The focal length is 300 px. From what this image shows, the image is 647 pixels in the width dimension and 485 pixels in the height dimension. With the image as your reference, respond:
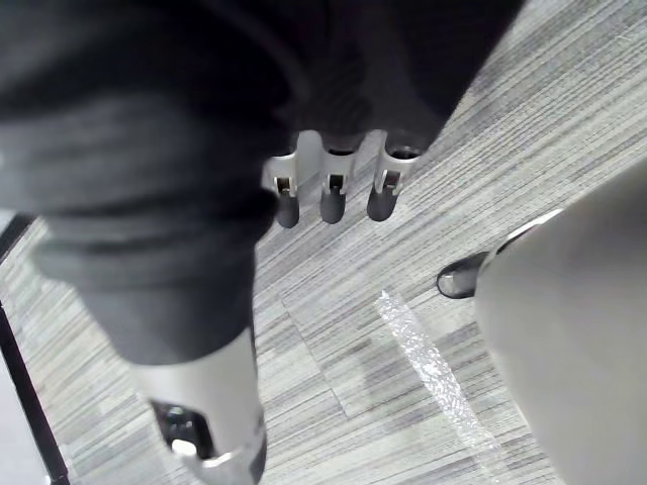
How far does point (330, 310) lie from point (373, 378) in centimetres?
16.4

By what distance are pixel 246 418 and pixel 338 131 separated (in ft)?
0.285

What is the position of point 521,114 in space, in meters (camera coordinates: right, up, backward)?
(0.359, 0.247, -0.526)

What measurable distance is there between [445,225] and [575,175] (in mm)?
214

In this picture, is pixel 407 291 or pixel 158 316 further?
pixel 407 291

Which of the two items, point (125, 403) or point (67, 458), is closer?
point (125, 403)

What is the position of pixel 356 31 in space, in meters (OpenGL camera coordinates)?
(0.008, 0.045, -0.061)

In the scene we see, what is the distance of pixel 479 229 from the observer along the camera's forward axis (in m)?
0.550

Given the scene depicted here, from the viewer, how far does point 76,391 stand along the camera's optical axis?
99.1cm

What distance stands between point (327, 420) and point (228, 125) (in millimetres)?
730

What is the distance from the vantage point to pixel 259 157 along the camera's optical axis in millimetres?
61

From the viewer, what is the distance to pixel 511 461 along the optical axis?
53.3 cm

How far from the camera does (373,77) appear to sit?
72 mm

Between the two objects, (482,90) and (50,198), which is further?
(482,90)

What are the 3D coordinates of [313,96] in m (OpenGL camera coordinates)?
(0.000, 0.038, -0.073)

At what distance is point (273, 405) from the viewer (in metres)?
0.724

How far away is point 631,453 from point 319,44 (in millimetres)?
218

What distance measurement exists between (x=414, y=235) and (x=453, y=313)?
0.535 ft

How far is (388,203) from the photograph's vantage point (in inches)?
6.32

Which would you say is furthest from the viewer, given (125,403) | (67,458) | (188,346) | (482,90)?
(67,458)

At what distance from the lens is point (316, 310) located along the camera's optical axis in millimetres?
678

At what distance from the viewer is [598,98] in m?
0.482

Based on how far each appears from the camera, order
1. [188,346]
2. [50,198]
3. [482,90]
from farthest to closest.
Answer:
[482,90], [188,346], [50,198]
